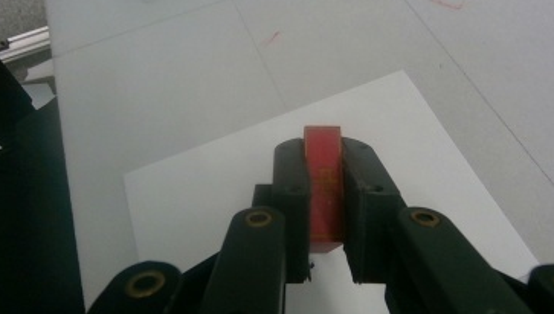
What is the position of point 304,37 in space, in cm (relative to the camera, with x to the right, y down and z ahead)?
(1.5, -6.6, 18.0)

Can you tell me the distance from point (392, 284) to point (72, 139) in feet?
0.524

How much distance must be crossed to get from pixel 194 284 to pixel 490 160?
140 mm

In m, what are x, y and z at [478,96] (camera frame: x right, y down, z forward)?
(0.100, -0.030, 0.158)

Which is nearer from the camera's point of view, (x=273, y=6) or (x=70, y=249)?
(x=70, y=249)

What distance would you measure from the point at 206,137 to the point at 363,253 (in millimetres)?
105

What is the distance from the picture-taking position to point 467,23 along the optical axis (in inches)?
6.95

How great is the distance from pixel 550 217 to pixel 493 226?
2.5 cm

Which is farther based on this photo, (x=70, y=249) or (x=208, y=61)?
(x=208, y=61)

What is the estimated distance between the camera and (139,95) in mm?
173

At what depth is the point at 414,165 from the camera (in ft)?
0.481

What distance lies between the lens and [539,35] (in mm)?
170

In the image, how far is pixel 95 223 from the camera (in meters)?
0.149

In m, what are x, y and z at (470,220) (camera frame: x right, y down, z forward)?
(0.081, 0.026, 0.135)

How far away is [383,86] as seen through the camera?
164 mm

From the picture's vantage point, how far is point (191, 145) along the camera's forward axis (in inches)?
6.29

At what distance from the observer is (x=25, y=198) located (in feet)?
0.560

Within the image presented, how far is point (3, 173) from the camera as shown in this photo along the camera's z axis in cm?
17.9

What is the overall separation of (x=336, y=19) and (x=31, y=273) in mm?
194

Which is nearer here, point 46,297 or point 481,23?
point 46,297
